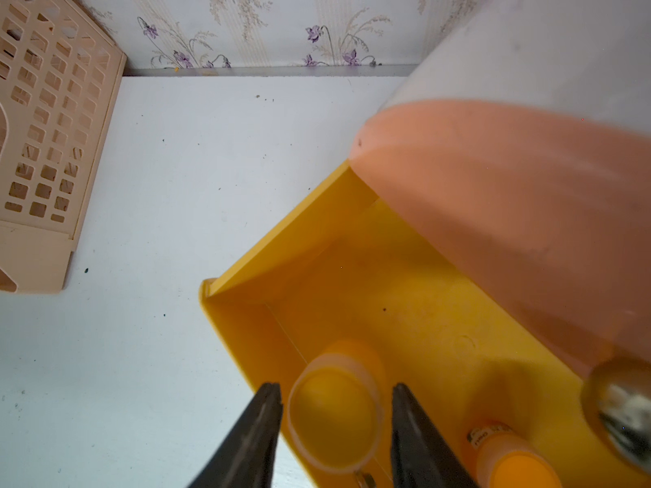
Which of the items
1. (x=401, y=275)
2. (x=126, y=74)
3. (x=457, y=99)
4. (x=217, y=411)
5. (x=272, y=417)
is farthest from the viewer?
(x=126, y=74)

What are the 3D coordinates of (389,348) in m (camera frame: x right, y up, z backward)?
(0.041, -0.063, -0.176)

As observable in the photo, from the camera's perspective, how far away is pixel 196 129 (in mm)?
352

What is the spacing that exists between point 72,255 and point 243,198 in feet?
0.77

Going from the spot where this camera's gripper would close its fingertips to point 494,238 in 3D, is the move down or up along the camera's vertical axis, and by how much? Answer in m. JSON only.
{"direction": "up", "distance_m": 0.051}

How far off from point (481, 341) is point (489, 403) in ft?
0.11

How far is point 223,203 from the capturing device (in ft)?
1.07

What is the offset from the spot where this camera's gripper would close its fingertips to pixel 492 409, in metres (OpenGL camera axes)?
(0.099, -0.043, -0.069)

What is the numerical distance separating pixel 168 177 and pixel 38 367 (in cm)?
25.9

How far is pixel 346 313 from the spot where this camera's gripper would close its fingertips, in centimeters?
8.8

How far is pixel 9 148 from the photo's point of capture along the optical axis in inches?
11.17

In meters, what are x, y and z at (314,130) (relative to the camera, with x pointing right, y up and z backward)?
(-0.013, 0.126, -0.326)

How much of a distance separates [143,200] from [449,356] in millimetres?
373

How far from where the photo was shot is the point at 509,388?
16.5 centimetres

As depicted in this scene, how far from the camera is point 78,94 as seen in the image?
34.2 centimetres

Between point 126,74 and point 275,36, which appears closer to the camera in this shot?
point 275,36

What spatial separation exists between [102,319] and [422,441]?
389 mm

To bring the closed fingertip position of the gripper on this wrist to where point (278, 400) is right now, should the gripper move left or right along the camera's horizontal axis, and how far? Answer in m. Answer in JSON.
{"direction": "left", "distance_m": 0.018}

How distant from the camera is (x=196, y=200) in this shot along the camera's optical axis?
0.33 m

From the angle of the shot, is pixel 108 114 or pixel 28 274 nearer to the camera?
pixel 28 274

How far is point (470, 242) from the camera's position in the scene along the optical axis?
0.08 m

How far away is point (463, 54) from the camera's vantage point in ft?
0.23

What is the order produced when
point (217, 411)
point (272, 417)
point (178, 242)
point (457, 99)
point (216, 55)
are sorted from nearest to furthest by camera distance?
point (457, 99), point (272, 417), point (217, 411), point (178, 242), point (216, 55)

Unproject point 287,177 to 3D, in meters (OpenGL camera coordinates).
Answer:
(-0.044, 0.073, -0.320)

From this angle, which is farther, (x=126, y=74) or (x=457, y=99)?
(x=126, y=74)

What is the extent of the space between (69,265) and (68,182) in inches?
3.78

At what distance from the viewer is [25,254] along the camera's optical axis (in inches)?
11.86
